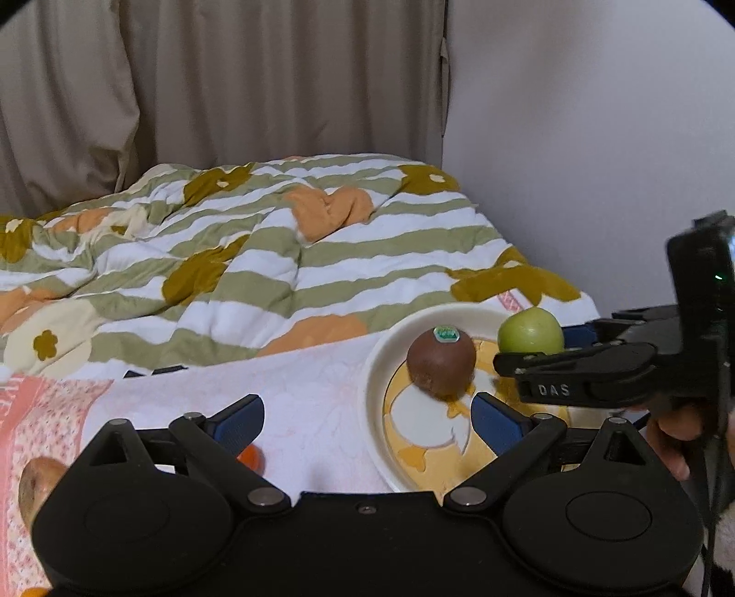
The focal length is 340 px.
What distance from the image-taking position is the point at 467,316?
11.90 inches

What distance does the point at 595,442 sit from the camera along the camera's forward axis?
0.253 feet

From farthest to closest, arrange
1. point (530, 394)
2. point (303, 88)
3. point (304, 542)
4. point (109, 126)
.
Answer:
point (303, 88)
point (109, 126)
point (530, 394)
point (304, 542)

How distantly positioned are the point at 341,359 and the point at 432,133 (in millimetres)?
1163

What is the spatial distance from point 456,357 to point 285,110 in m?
1.18

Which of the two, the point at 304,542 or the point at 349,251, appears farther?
the point at 349,251

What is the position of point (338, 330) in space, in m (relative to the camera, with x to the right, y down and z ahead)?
(-0.045, 0.015, 0.506)

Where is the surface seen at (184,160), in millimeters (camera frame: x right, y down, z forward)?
(-691, -605, 1056)

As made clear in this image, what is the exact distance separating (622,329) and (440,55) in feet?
3.86

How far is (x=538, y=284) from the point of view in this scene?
1.646 ft

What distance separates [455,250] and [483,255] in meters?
0.06

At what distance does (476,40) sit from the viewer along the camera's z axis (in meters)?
0.78

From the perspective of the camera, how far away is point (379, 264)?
2.267 ft

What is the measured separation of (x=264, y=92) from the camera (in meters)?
0.98

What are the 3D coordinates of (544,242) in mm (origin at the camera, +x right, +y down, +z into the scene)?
(476, -211, 827)

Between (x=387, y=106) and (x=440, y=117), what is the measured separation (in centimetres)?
21.5

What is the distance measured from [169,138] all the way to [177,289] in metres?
0.79

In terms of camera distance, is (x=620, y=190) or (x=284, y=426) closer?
(x=284, y=426)

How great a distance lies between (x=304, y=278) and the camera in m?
0.67

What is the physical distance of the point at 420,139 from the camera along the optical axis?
4.027ft

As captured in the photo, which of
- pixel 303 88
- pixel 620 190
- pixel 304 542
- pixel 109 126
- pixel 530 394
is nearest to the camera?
pixel 304 542

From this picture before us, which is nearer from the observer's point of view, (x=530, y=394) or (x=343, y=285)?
(x=530, y=394)

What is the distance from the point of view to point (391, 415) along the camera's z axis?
25.4 cm
